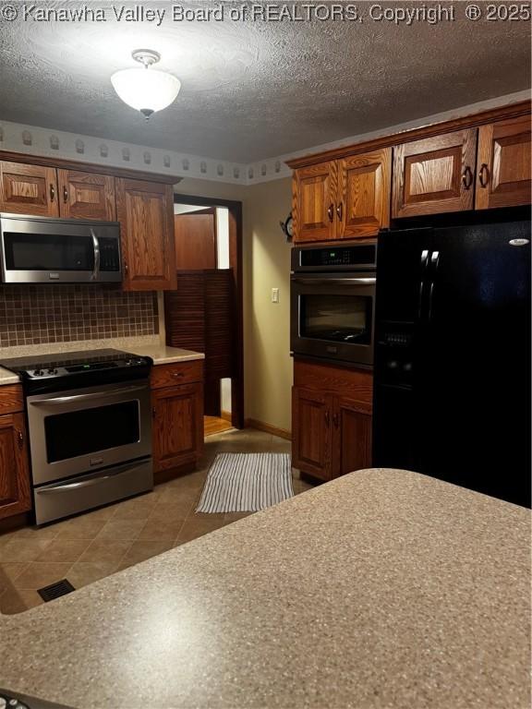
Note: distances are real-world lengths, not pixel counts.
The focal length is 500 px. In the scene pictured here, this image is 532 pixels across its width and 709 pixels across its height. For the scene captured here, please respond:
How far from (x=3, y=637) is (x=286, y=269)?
3.75m

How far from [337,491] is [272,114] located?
2633 millimetres

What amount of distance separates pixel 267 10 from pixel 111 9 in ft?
1.93

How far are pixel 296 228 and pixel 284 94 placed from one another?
769mm

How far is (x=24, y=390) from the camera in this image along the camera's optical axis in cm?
275

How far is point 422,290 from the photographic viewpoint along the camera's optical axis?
2496mm

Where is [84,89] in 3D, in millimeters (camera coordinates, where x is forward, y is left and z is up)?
(2619, 957, 1401)

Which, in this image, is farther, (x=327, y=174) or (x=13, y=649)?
(x=327, y=174)

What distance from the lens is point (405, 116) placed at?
3129 mm

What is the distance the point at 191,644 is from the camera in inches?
26.9

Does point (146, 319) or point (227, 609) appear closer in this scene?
point (227, 609)

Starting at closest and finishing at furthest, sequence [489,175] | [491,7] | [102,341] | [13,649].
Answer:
1. [13,649]
2. [491,7]
3. [489,175]
4. [102,341]

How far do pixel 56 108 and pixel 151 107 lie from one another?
103cm

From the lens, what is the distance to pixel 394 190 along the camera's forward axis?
2.66 metres

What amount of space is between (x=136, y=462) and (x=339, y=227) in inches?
77.1

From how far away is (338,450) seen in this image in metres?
3.10

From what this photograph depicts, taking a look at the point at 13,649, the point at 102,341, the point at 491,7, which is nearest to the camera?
the point at 13,649

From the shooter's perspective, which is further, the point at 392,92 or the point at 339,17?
the point at 392,92

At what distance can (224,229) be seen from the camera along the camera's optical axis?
4.89 m

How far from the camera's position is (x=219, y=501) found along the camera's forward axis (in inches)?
127

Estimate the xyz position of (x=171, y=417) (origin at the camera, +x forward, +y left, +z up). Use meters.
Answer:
(3.42, 0.65, -0.44)

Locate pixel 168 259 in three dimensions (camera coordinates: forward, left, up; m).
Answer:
(3.62, 0.71, 0.69)

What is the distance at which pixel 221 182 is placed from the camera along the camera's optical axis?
14.3 ft
